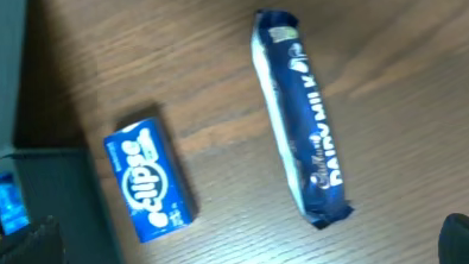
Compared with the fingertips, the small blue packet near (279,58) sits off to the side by 21 mm right.
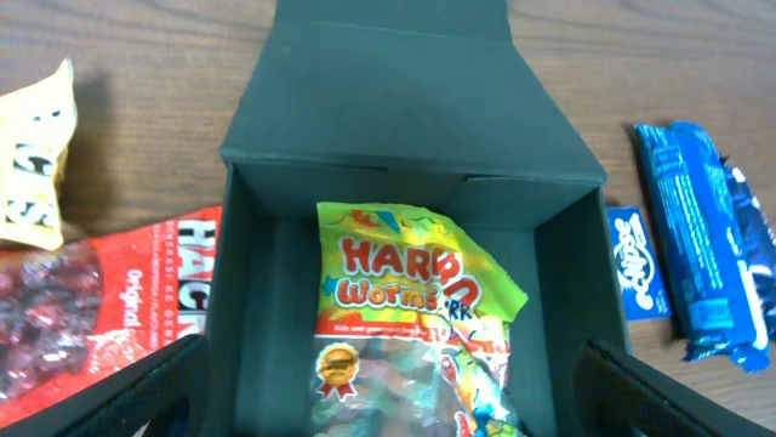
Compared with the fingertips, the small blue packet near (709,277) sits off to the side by 208 mm right.
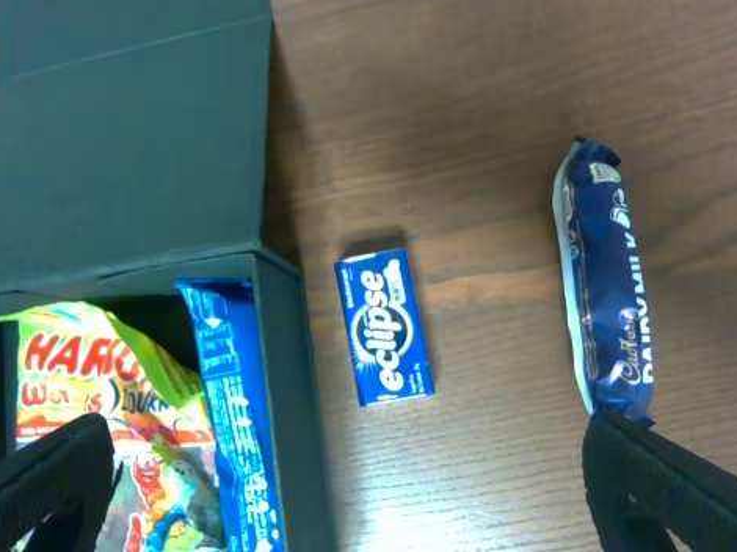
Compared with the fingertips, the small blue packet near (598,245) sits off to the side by 125 mm right.
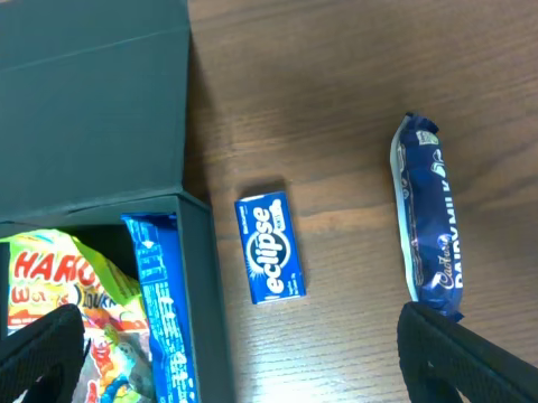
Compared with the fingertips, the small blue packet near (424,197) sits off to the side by 128 mm right.
